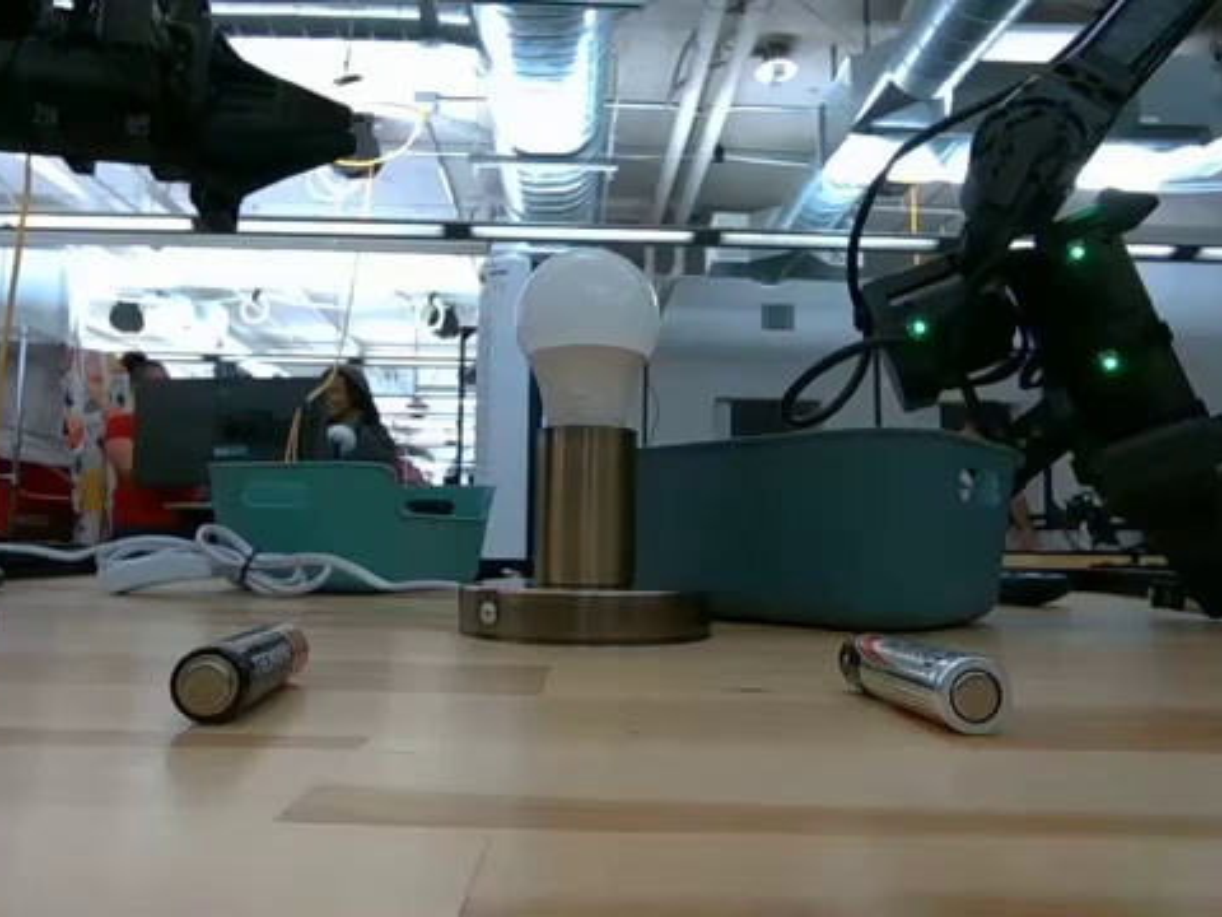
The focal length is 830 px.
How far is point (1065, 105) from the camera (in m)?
0.424
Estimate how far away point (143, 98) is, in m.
0.374
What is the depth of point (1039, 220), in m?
0.453
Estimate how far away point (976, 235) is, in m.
0.425
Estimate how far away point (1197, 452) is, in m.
0.342
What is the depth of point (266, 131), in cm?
42.1
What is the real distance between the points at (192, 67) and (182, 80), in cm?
0.8
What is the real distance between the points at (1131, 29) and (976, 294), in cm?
15.8
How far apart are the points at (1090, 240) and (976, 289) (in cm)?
5.7
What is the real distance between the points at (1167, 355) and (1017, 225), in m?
0.104
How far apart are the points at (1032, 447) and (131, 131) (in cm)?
47.3
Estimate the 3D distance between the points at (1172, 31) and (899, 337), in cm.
20.3
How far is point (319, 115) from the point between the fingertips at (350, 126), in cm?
2.4
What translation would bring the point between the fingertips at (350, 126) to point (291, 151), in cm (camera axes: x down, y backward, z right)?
1.2, -0.6, -3.4
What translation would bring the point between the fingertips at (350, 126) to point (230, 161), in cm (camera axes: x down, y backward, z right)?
1.8, -0.4, -6.7
